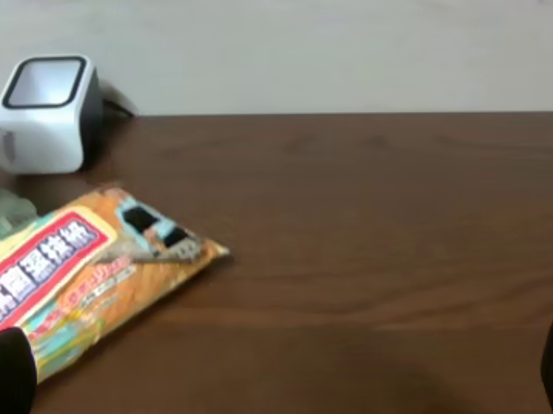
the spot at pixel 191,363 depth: 11.8 inches
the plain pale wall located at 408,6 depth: 21.2 inches
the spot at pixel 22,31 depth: 22.2 inches
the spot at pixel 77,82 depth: 19.7 inches
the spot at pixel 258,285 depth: 13.9 inches
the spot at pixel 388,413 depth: 10.5 inches
